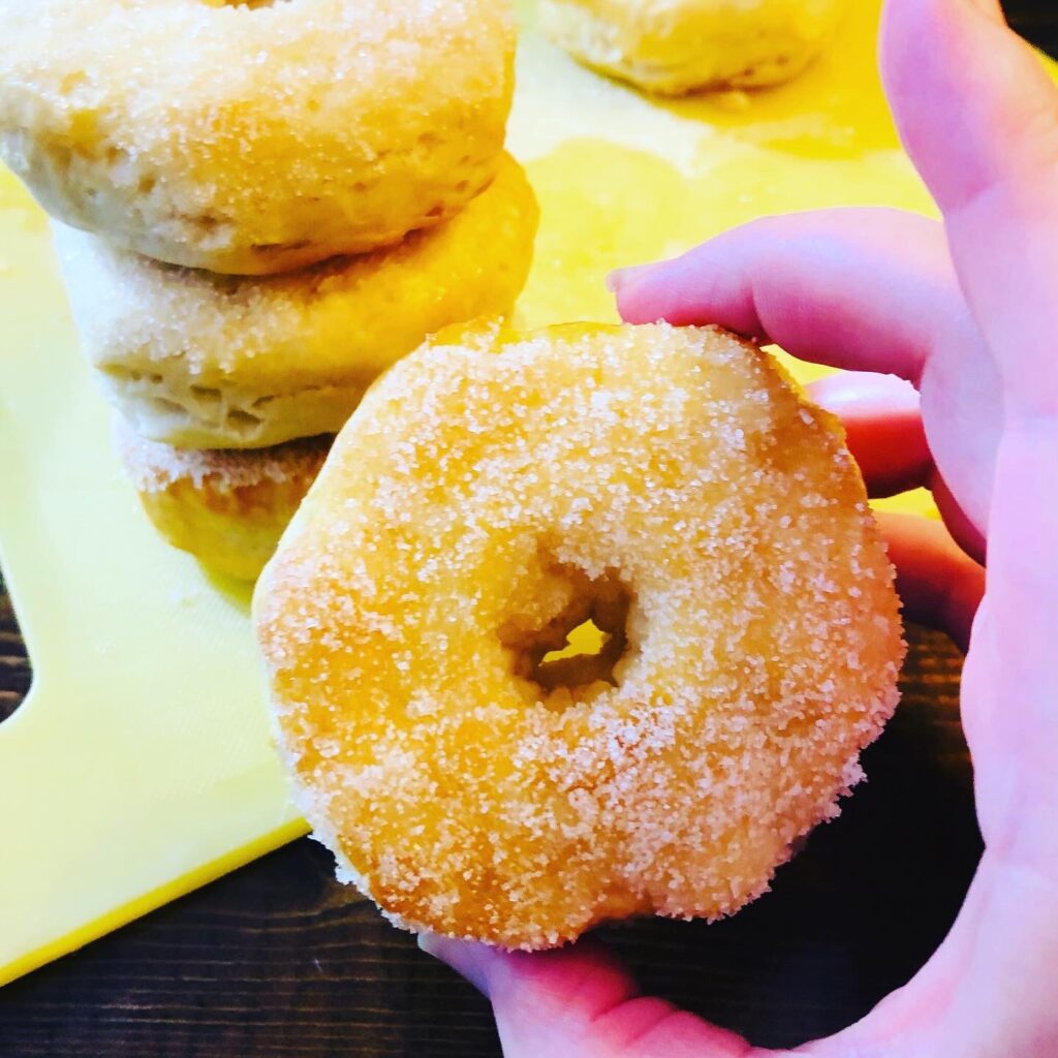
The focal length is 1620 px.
1. I'd like to know the width of the partially visible donut at (539, 557). Tell me briefly.
To grasp the partially visible donut at (539, 557), the gripper must open about 8.0 cm.
